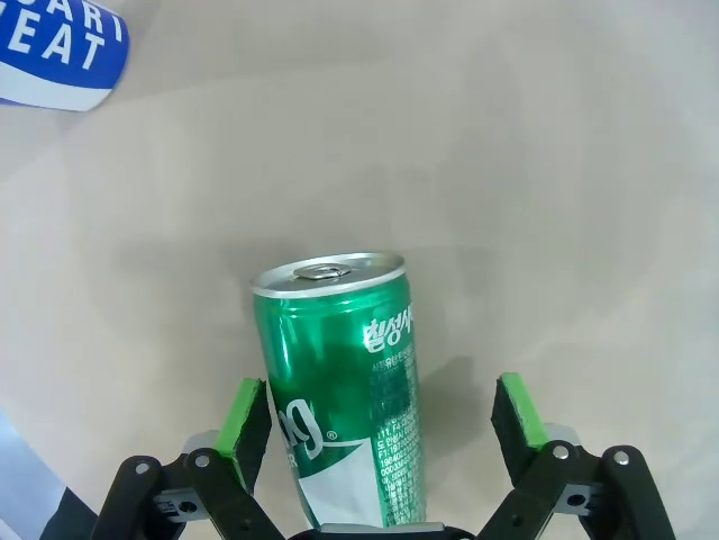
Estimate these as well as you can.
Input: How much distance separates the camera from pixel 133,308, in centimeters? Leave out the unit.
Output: 16.6
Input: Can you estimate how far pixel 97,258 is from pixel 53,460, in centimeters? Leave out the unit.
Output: 16.3
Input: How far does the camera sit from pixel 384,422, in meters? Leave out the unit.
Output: 0.123
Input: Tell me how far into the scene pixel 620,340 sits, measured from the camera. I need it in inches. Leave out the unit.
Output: 6.0
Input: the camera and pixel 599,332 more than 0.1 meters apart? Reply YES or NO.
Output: YES
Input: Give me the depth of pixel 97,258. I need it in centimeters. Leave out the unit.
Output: 16.2
